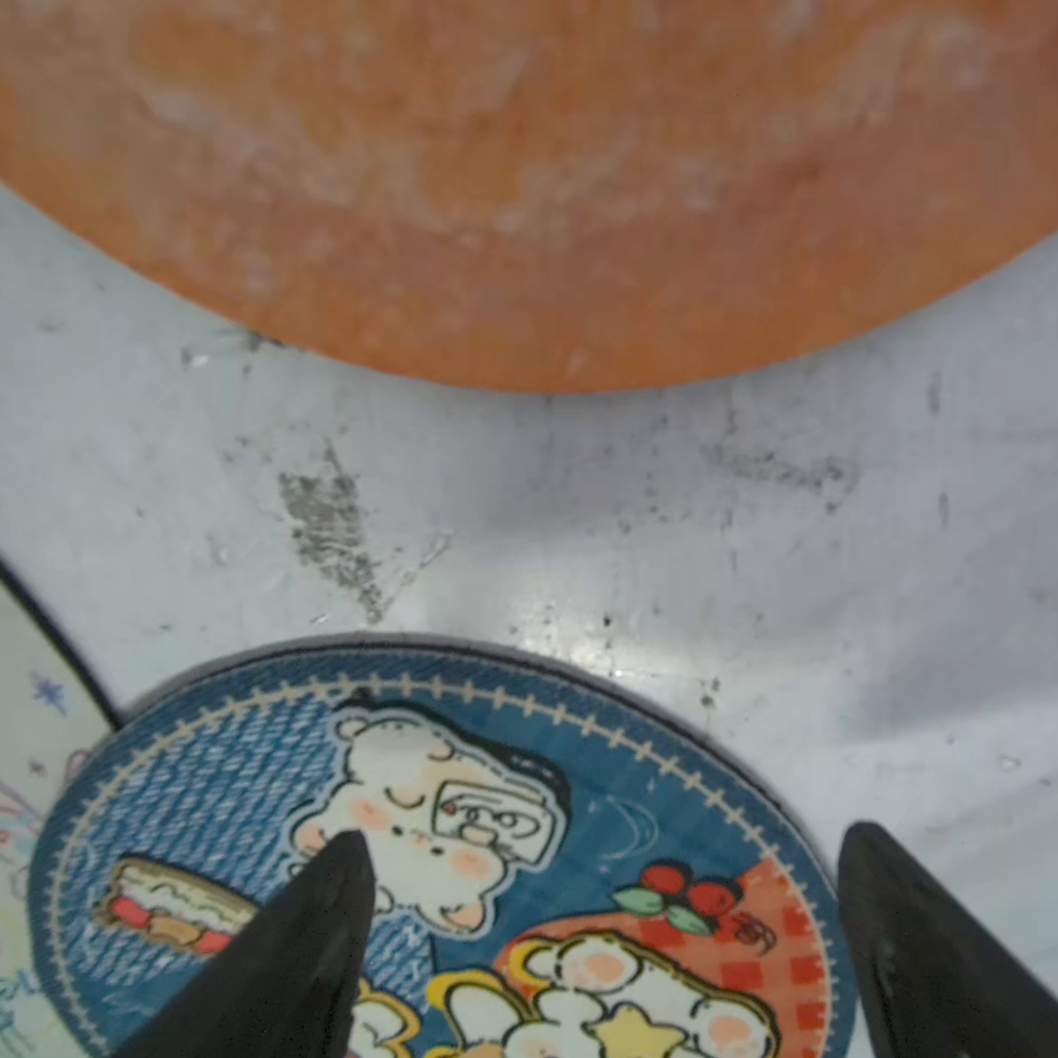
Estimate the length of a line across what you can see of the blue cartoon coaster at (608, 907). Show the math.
Actual size ~ 16.3 cm
Opposite edges: (36, 851), (809, 851)
Size in pixels = 809 - 36 = 773 px
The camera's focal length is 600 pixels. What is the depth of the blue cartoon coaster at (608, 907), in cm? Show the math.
Depth = focal length * actual size / size in pixels = 600 * 16.3 / 773 = 12.7 cm
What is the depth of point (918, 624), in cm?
10.1
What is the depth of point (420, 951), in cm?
13.4
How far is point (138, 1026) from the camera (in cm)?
14.6
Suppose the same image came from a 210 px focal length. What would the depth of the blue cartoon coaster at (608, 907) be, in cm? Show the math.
Depth = focal length * actual size / size in pixels = 210 * 16.3 / 773 = 4.4 cm
